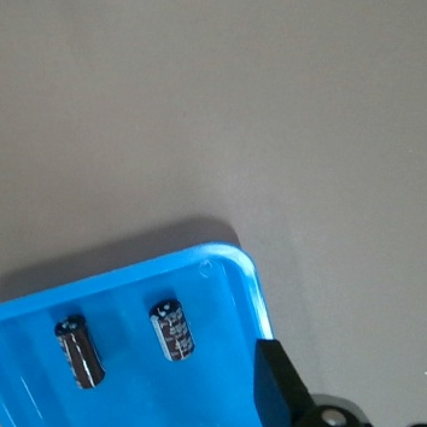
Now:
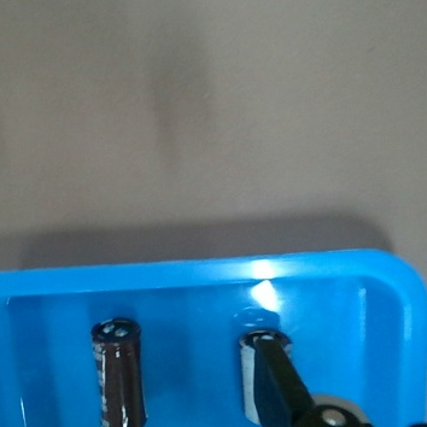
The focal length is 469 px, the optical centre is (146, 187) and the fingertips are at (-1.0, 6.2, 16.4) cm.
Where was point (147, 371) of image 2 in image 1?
[97, 344]
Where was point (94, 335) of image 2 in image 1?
[56, 332]
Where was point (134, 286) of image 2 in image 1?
[76, 295]
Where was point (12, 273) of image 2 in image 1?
out of view
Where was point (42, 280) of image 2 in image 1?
[16, 306]
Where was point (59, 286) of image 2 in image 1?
[25, 310]
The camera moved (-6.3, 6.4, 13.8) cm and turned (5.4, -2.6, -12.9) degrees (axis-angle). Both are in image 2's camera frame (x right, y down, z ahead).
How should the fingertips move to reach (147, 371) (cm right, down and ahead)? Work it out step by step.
Same point in image 1: (97, 344)
Lens distortion: small
Without the rotation = (97, 344) rotated by (-5.4, 2.6, 12.9) degrees = (77, 380)
Shift in x = 77 - 147 = -70 px
Pixels from centre = 77 - 146 = -69 px
Depth = (focal length · move right - pixels from centre · move ahead) / shift = (469 · (-6.3) - (-69) · 13.8) / (-70) = (-2954.7 - (-952.2)) / (-70) = -2002.5 / (-70) = 28.6 cm
Right of the camera = (x - centre x) · depth / focal length = (147 - 146) · 28.6 / 469 = 0.1 cm
Down from the camera = (y - centre y) · depth / focal length = (371 - 187) · 28.6 / 469 = 11.2 cm
From the fingertips = (right, down, depth) - fingertips = (0.1, 11.2, 28.6) - (-1.0, 6.2, 16.4) = (1.1, 5.0, 12.2) cm
Between the fingers? no
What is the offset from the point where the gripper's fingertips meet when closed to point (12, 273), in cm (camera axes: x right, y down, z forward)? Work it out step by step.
Same point in image 1: out of view, so can't triangulate
Estimated depth ≈ 25.3 cm
Right of the camera = (x - centre x) · depth / focal length = (12 - 146) · 25.3 / 469 = -7.2 cm
Down from the camera = (y - centre y) · depth / focal length = (273 - 187) · 25.3 / 469 = 4.6 cm
From the fingertips = (right, down, depth) - fingertips = (-7.2, 4.6, 25.3) - (-1.0, 6.2, 16.4) = (-6.2, -1.6, 8.9) cm
Between the fingers? no
